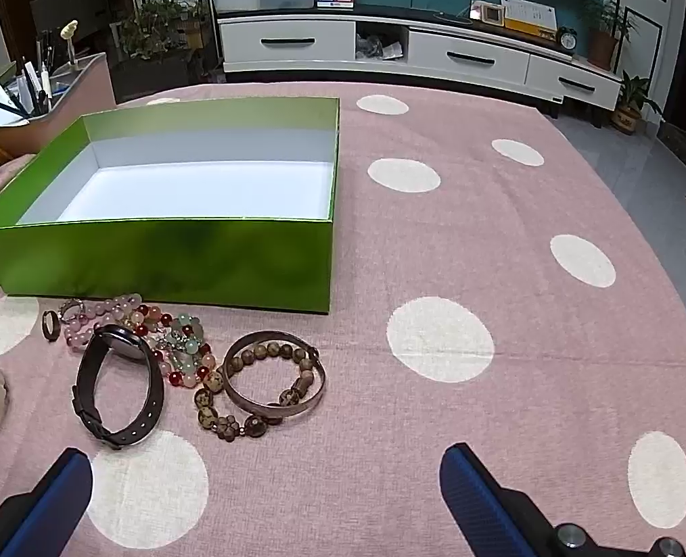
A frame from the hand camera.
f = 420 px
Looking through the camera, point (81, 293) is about 0.263 meters away.
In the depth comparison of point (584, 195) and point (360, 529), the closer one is point (360, 529).
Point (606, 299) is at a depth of 0.306 meters.
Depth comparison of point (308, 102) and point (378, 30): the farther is point (378, 30).
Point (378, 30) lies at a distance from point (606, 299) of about 1.822 meters.
